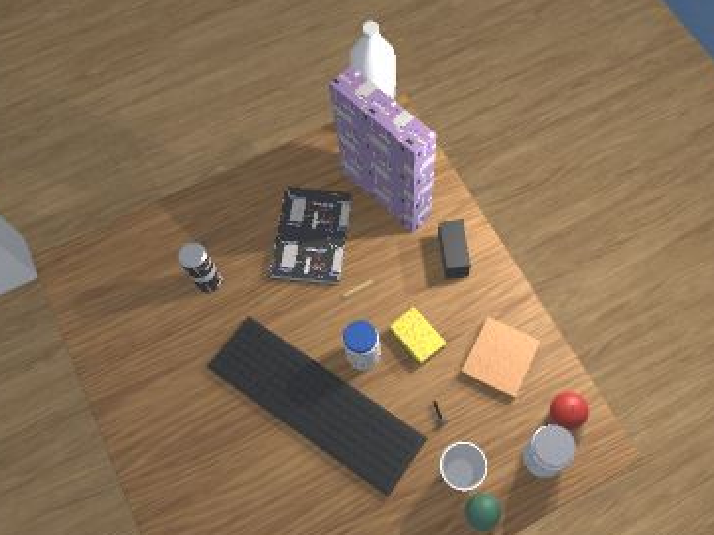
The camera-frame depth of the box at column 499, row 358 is 135 cm.
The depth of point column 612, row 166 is 246 cm.
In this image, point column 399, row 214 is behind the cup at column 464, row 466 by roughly 19 cm.
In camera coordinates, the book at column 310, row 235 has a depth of 149 cm.
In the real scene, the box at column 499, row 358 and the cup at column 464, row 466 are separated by 22 cm, point to point.
